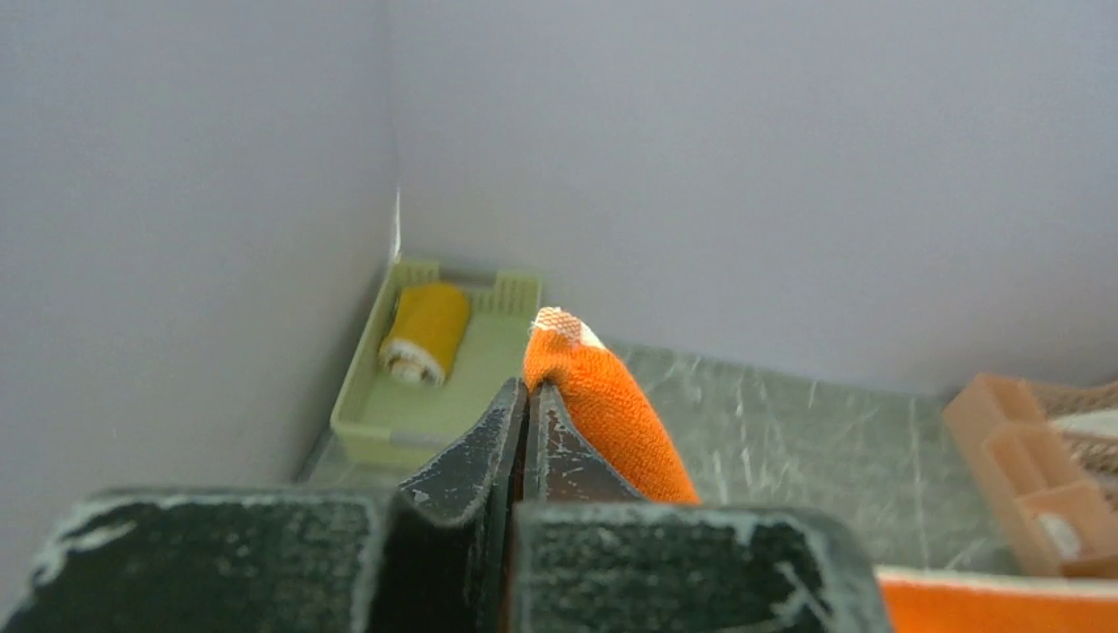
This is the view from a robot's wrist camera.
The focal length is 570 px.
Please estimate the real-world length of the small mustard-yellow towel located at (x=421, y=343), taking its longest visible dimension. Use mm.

145 mm

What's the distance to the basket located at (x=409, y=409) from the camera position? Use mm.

705 mm

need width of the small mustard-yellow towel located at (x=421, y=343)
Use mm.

88 mm

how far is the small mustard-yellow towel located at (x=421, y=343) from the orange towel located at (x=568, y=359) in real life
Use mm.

591 mm

